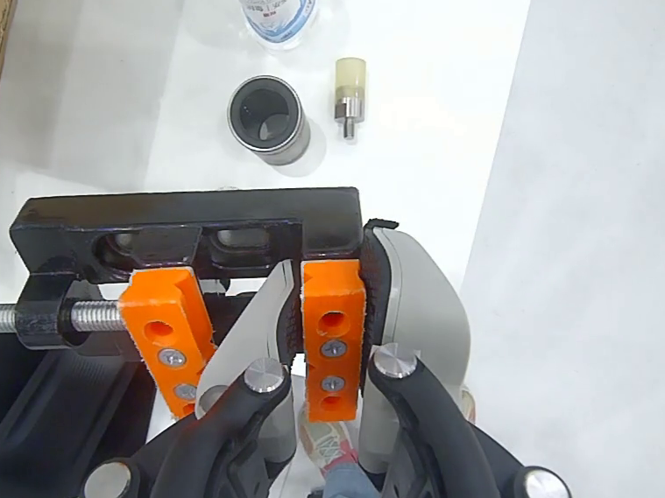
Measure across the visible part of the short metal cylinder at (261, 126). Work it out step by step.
Real size ≈ 5.1 cm
Edges: (239, 141), (300, 100)
Apparent size = √((300 - 239)² + (141 - 100)²) = 73 px
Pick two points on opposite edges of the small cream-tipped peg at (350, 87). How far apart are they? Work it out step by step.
Real size ≈ 6.7 cm
Edges: (349, 139), (351, 58)
Apparent size = √((351 - 349)² + (139 - 58)²) = 81 px
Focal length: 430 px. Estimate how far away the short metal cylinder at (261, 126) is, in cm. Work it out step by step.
Depth = focal length × real size / apparent size = 430 × 5.1 / 73 = 30.0 cm
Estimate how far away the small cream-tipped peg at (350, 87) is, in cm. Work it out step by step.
Depth = focal length × real size / apparent size = 430 × 6.7 / 81 = 35.6 cm
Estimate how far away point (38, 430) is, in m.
0.637
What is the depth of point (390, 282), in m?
0.101
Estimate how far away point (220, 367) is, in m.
0.092
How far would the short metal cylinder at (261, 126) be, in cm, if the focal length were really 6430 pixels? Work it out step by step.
Depth = focal length × real size / apparent size = 6430 × 5.1 / 73 = 449.2 cm
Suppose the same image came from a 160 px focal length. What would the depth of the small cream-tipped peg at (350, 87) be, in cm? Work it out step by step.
Depth = focal length × real size / apparent size = 160 × 6.7 / 81 = 13.2 cm
